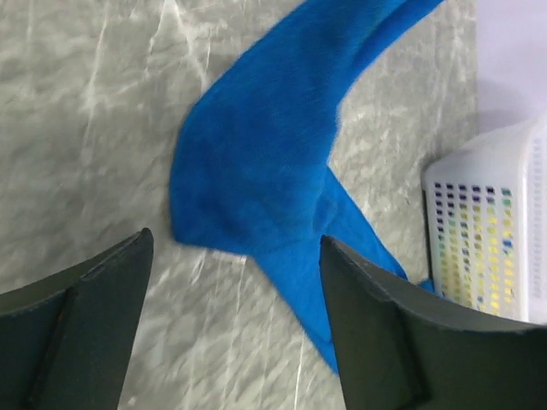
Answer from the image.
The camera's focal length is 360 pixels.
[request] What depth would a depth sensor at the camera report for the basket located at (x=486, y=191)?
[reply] 34.8 cm.
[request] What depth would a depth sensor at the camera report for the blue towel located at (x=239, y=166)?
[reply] 21.1 cm.
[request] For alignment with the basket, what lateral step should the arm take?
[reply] 23.4 cm right.
